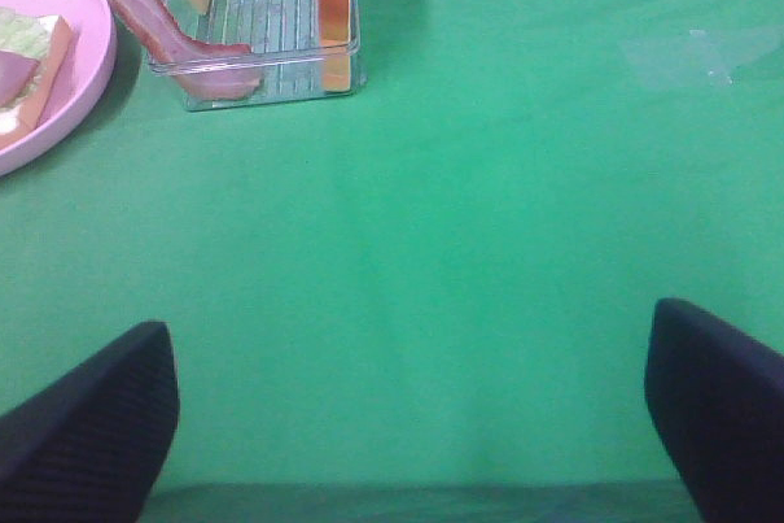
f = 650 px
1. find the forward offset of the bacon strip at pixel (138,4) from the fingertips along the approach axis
30.5 cm
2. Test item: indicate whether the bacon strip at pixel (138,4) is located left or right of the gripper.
left
